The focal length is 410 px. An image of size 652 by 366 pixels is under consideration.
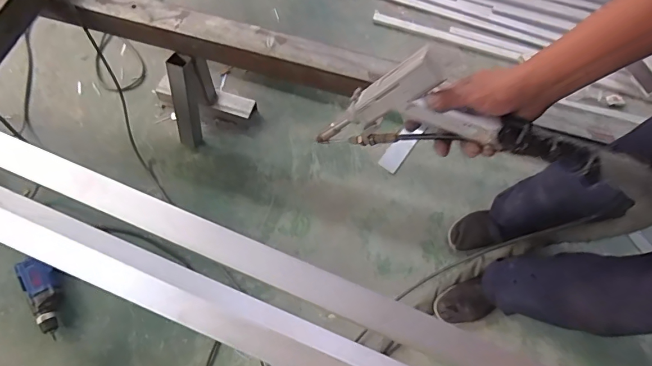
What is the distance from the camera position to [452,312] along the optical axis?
3.421 ft

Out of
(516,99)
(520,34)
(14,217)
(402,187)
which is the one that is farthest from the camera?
(520,34)

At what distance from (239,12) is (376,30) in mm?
487

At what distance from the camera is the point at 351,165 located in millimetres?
1250

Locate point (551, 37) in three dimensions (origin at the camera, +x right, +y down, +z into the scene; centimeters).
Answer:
(75.9, -49.0, 137.3)

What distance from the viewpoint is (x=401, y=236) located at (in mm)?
1168

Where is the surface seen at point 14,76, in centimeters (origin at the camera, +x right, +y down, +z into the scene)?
(-93.1, -31.8, 121.8)

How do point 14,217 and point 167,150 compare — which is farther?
point 167,150

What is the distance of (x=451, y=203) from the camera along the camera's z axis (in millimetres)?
1200

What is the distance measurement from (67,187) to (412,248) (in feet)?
2.811

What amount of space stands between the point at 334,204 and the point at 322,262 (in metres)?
0.185

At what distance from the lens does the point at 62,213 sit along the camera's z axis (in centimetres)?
59.0

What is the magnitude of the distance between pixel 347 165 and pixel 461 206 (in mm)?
357

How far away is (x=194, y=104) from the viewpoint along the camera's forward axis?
1121 mm

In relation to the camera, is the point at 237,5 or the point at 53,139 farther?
the point at 237,5

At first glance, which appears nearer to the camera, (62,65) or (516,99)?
(516,99)

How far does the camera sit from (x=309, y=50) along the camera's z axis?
933mm

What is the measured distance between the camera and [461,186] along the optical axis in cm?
121.2

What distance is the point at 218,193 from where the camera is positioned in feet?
3.800

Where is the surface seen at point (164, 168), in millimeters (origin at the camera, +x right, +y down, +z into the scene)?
(-468, -42, 1181)

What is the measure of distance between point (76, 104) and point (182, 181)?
0.424 m

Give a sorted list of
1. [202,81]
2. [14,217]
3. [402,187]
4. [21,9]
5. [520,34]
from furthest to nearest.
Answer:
[520,34] > [402,187] > [202,81] > [21,9] > [14,217]

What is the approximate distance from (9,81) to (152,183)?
1.769 feet
